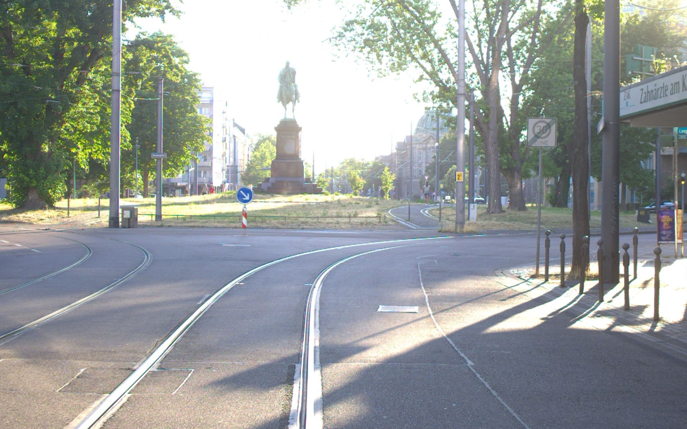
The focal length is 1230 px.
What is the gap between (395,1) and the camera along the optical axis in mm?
59960

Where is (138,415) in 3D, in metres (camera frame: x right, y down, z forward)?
(-1.42, 1.39, 8.53)

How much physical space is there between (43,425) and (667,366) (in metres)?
6.17

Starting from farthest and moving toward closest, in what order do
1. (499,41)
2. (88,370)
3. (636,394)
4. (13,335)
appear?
(499,41)
(13,335)
(88,370)
(636,394)

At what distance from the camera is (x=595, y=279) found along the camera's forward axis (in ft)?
66.4

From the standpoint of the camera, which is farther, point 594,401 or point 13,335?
point 13,335

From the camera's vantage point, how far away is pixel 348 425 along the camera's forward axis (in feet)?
27.2

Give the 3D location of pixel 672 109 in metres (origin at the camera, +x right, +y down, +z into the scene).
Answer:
(6.89, -2.20, 25.77)

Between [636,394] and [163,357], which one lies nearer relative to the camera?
[636,394]

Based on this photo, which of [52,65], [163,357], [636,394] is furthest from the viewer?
[52,65]

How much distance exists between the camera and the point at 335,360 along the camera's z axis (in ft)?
38.2

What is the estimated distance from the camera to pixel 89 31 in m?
63.7

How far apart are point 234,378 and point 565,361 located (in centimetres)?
338

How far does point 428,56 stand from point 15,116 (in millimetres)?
24337

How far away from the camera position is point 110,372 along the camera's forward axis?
35.0 ft

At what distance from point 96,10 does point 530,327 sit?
50.8 m

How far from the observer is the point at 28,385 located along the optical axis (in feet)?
32.2

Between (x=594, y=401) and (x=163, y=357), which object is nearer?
(x=594, y=401)

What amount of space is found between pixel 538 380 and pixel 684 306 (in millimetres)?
7992

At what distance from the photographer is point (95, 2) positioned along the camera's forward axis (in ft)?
192

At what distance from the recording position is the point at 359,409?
8.94 m

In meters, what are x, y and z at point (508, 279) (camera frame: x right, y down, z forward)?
(3.24, 1.26, 24.15)

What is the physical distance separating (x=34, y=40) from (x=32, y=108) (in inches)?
135
